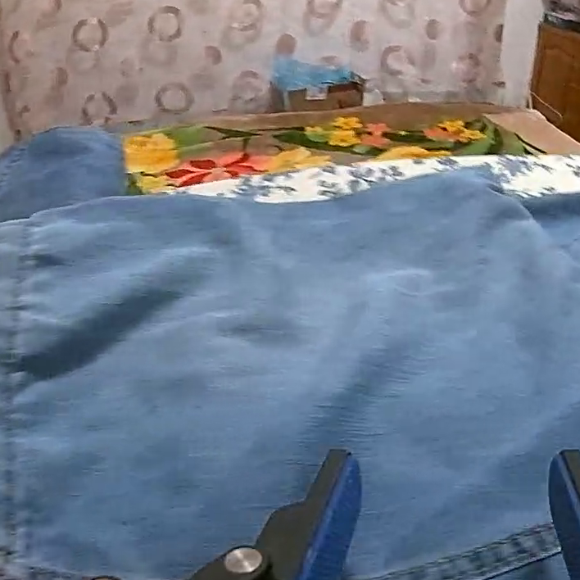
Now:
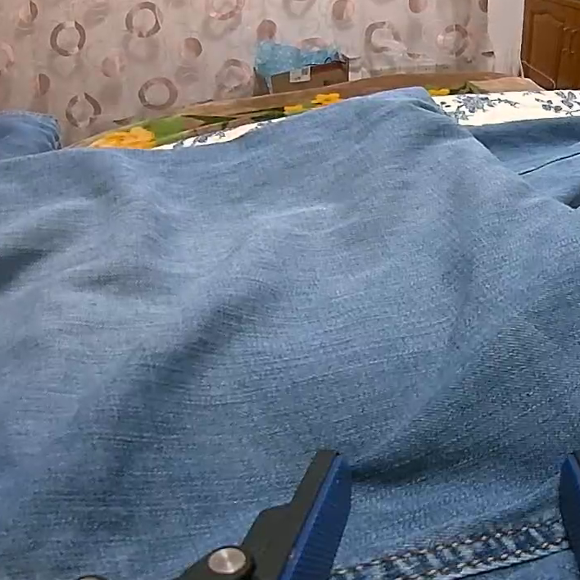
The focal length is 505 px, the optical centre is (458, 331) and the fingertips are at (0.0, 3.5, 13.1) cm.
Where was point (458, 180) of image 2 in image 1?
[528, 260]
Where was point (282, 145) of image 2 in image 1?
[376, 211]
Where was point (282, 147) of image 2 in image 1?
[376, 212]
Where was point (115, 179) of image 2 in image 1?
[240, 234]
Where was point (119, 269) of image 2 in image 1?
[260, 320]
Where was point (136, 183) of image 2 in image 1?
[260, 239]
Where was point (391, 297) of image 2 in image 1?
[486, 355]
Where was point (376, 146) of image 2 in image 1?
[460, 223]
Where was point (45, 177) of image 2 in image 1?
[167, 220]
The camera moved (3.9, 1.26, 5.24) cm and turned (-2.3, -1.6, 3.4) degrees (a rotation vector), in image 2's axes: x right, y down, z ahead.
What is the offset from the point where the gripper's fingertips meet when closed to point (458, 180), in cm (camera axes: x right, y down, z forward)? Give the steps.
Same point in image 1: (528, 260)
Lens distortion: small
Without the rotation = (528, 260) rotated by (2.3, 1.6, -3.4) degrees = (538, 234)
Parallax in x = 538 - 458 = 80 px
Pixels from centre = 538 - 458 = 80 px
Depth = (focal length * move right - pixels from centre * move ahead) / parallax = (505 * 3.9 - 80 * 5.24) / 80 = (1969.5 - 419.2) / 80 = 1550.3 / 80 = 19.4 cm
Right of the camera: about 0.0 cm
Down from the camera: about -6.0 cm
Offset = (right, down, depth) - fingertips = (0.0, -6.0, 19.4) - (0.0, 3.5, 13.1) = (0.0, -9.5, 6.3) cm
Between the fingers? no
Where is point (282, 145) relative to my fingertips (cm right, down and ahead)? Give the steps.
Same point in image 1: (376, 211)
Lens distortion: too large to triangulate
Estimated depth: about 20.8 cm
Right of the camera: about -8.0 cm
Down from the camera: about -8.5 cm
Offset = (right, down, depth) - fingertips = (-8.0, -8.5, 20.8) - (0.0, 3.5, 13.1) = (-8.0, -12.0, 7.7) cm
Between the fingers? no
